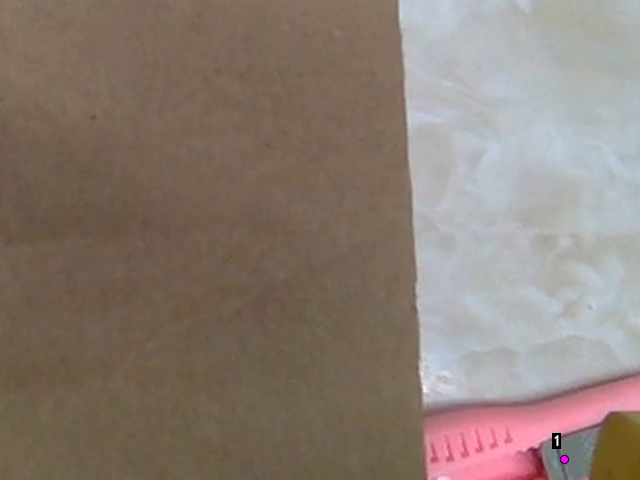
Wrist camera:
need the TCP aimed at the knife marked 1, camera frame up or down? down
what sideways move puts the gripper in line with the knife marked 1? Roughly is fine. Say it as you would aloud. right eleven centimetres
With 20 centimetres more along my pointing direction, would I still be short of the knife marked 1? no
